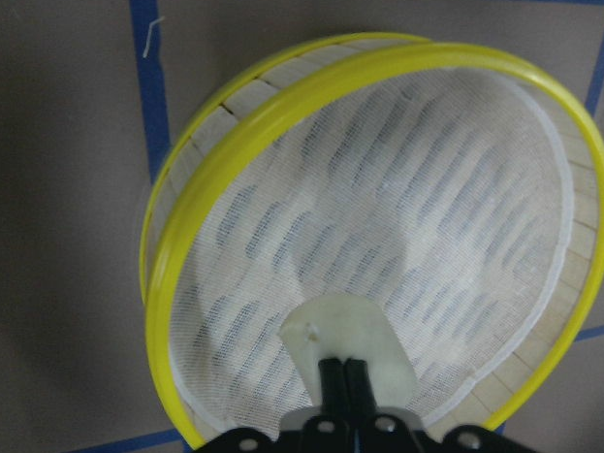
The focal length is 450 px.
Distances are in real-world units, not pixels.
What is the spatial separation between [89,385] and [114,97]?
14.7 centimetres

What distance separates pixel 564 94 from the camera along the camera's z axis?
17.6 centimetres

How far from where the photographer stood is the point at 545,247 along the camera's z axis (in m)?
0.244

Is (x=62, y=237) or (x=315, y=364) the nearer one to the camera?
(x=315, y=364)

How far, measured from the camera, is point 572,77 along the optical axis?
248 millimetres

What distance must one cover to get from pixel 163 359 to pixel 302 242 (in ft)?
0.254

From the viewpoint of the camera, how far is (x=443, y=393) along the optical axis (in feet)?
0.885

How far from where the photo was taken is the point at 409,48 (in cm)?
15.1

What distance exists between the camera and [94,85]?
0.583 feet

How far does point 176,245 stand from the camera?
5.88 inches

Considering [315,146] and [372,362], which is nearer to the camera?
[372,362]

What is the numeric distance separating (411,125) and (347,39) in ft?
0.152

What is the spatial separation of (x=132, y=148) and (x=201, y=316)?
0.259ft

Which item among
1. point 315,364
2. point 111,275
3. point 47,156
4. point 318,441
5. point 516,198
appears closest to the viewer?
point 318,441

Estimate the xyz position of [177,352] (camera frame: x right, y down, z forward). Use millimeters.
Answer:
(-53, 54, 193)

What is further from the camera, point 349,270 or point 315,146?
point 349,270

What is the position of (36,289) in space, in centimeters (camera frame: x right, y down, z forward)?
(-12.0, 2.8, 20.3)

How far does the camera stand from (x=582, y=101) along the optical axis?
10.12 inches

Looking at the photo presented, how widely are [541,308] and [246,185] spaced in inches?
7.19

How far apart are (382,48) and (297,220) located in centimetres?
8.1

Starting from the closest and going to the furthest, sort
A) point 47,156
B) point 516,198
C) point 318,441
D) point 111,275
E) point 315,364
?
point 318,441 → point 315,364 → point 47,156 → point 111,275 → point 516,198

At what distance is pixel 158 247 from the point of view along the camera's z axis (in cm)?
15.5

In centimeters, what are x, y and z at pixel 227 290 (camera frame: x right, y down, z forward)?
(-3.4, 2.9, 20.3)
